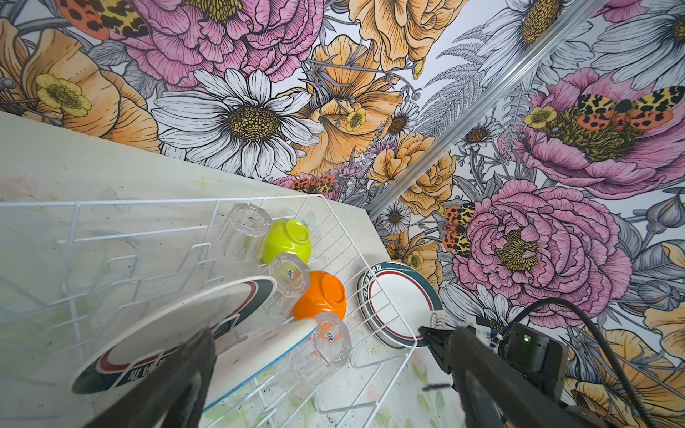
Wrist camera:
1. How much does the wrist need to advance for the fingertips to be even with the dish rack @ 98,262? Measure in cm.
18.8cm
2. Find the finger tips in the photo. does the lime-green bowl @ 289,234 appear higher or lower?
higher
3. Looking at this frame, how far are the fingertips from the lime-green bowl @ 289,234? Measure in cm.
35.9cm
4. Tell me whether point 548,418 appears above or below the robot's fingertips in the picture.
below
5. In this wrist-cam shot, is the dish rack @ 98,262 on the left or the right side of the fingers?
left
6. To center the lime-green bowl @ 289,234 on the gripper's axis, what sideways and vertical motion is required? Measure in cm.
left: 7.8cm; down: 15.4cm
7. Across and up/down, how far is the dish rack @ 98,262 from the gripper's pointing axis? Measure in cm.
left: 29.9cm; down: 11.1cm
